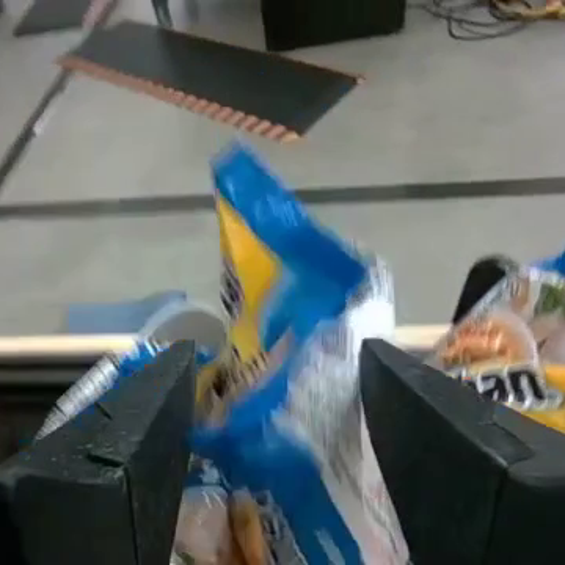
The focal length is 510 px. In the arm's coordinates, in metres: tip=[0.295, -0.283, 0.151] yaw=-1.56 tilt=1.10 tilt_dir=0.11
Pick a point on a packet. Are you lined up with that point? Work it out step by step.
Packet: at (281, 437)
Going straight down, the gripper lands at: (300, 406)
Error right in the image ≈ -0.005 m
Error up in the image ≈ -0.006 m
Image right, in the arm's axes = (cos(yaw), sin(yaw)) = (cos(-1.56), sin(-1.56)) = (0.011, -1.000)
Image up, in the arm's axes = (-sin(yaw), cos(yaw)) = (1.000, 0.011)
Move = error right · image right + error up · image up = -0.005 · (0.011, -1.000) + (-0.006) · (1.000, 0.011) = (-0.006, 0.005) m
Target = tip + move = (0.295, -0.283) + (-0.006, 0.005) = (0.289, -0.278) m
Distance to move = √((-0.006)² + 0.005²) = 0.008 m
Lined up (within 0.02 m)? 0.008 < 0.02, so yes
